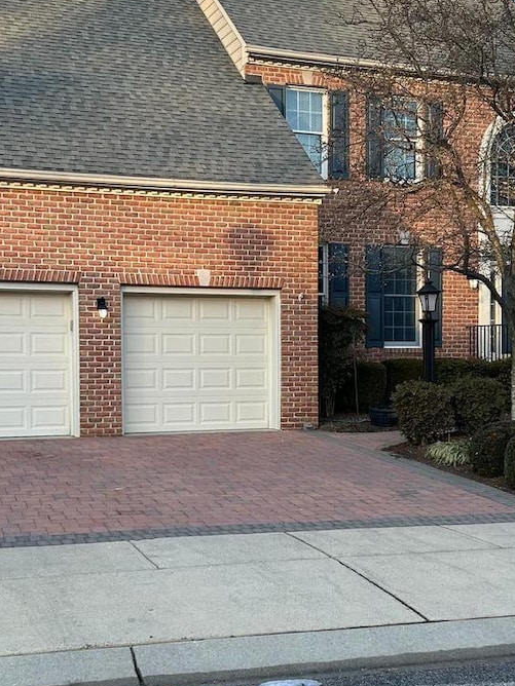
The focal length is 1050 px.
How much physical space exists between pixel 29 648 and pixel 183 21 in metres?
16.8

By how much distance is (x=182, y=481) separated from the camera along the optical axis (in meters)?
12.1

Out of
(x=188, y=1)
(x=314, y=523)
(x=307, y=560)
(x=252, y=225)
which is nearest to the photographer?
(x=307, y=560)

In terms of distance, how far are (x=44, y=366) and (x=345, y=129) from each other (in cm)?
707

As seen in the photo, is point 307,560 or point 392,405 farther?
point 392,405

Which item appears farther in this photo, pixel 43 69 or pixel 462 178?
pixel 43 69

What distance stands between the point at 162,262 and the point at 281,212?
2.19 m

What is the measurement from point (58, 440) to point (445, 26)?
7867mm

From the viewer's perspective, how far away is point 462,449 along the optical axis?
13.5 m

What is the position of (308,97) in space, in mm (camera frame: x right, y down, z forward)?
(986, -4690, 20390)

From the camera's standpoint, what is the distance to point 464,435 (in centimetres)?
1479

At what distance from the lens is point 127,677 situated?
5.58 metres

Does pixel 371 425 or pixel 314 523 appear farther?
pixel 371 425

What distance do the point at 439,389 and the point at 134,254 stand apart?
507cm

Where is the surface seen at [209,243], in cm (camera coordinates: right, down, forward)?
(-75, -155, 1662)

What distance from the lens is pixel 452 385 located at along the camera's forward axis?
15.0m

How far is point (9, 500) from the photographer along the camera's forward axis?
425 inches

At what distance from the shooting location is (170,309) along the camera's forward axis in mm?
16659

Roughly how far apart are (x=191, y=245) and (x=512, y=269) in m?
5.07

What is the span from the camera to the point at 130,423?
16278mm

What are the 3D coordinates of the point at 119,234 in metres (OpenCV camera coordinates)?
(-2.08, -1.63, 16.10)

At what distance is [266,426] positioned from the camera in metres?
17.0

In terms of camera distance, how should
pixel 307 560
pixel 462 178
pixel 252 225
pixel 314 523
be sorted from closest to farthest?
pixel 307 560 → pixel 314 523 → pixel 462 178 → pixel 252 225
